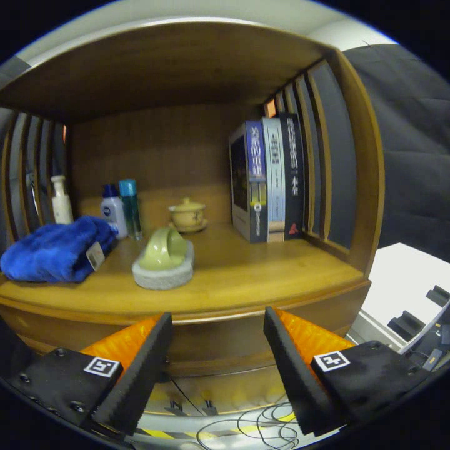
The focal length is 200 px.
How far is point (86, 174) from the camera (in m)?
0.451
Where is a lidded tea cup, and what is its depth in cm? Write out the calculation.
Position in the image: (187, 216)
Opposite edges: (170, 218), (204, 214)
Apparent size = √((204 - 170)² + (218 - 214)²) = 34 px
Actual size ≈ 7.5 cm
Depth = focal length × actual size / apparent size = 200 × 7.5 / 34 = 44.1 cm
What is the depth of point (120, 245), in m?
0.388
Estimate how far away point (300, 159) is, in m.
0.320
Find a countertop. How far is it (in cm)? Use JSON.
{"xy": [259, 275], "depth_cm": 24.3}
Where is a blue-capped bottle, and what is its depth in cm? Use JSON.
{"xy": [114, 210], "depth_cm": 41.0}
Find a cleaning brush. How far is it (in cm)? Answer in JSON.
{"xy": [166, 248], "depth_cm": 24.1}
